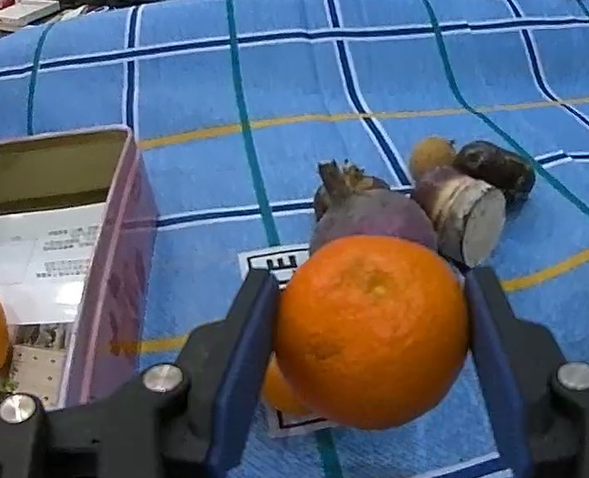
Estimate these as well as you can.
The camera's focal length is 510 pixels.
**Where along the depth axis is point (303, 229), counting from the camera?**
approximately 24.6 cm

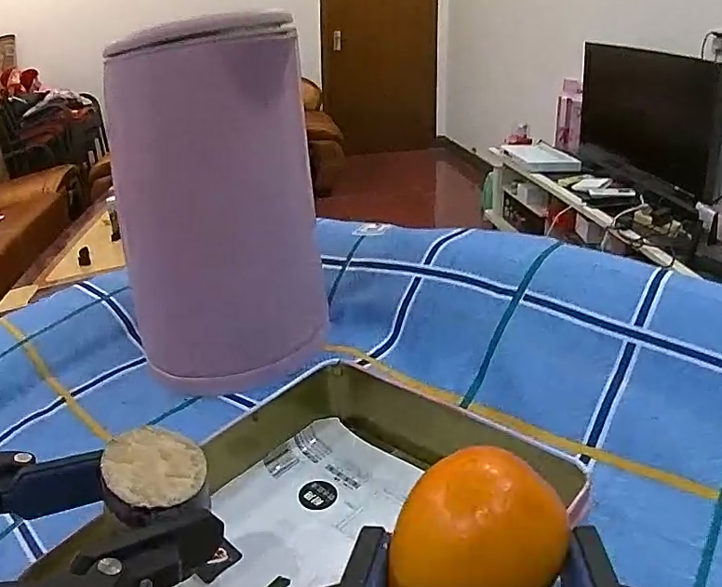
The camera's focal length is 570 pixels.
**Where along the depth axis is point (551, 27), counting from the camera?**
approximately 247.6 cm

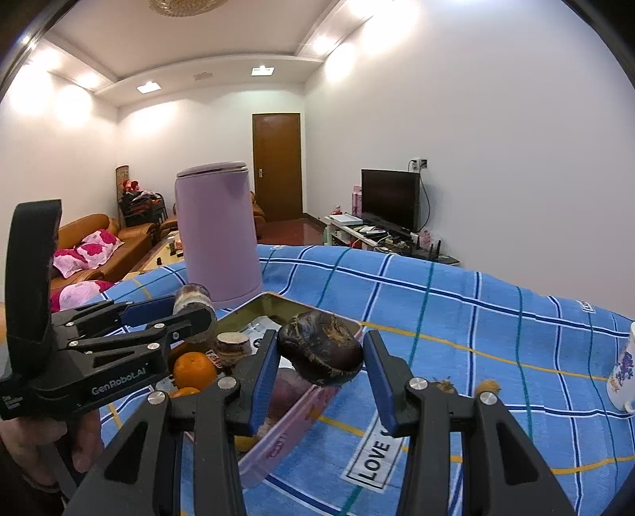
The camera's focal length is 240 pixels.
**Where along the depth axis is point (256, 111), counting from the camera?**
approximately 349.9 cm

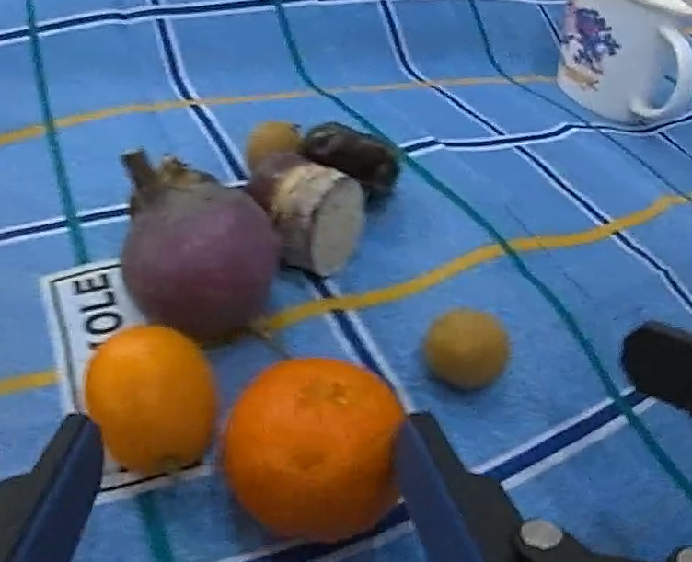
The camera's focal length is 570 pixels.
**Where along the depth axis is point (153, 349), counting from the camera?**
approximately 13.2 cm

